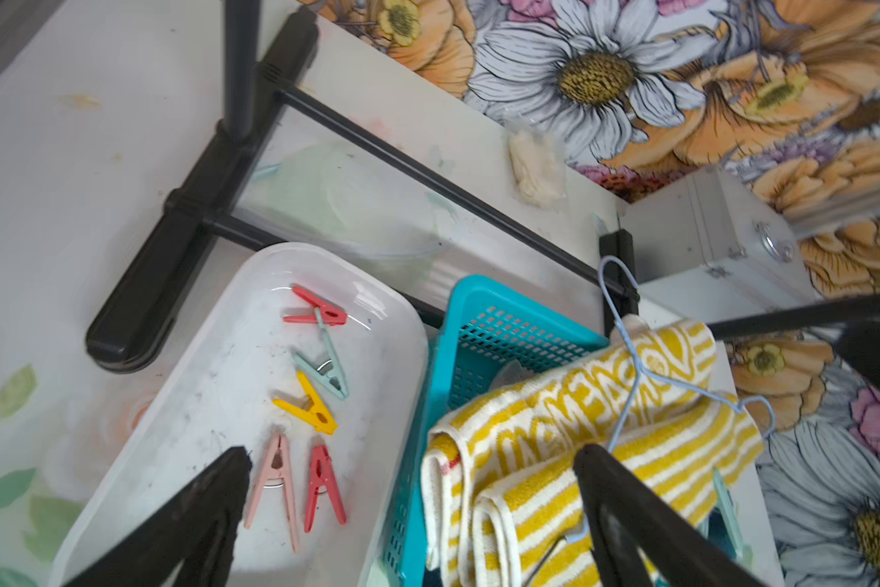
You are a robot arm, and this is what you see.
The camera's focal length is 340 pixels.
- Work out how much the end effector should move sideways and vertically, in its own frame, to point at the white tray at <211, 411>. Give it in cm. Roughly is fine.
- 16 cm to the left, then 12 cm down
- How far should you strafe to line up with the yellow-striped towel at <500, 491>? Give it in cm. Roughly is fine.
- 5 cm to the right
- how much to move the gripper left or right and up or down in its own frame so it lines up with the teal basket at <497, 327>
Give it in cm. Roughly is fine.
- 8 cm to the right, then 10 cm down
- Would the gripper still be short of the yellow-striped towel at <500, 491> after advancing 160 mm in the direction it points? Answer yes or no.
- no
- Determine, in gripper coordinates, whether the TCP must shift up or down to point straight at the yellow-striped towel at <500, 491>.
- down
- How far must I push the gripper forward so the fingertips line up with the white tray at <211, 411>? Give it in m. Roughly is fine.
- roughly 0.12 m
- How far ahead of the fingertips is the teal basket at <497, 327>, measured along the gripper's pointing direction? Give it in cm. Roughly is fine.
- roughly 21 cm
